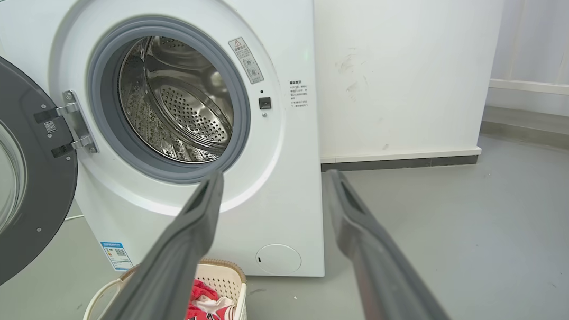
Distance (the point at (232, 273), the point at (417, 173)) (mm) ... 882
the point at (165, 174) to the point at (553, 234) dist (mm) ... 1069
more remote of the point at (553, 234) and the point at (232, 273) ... point at (553, 234)
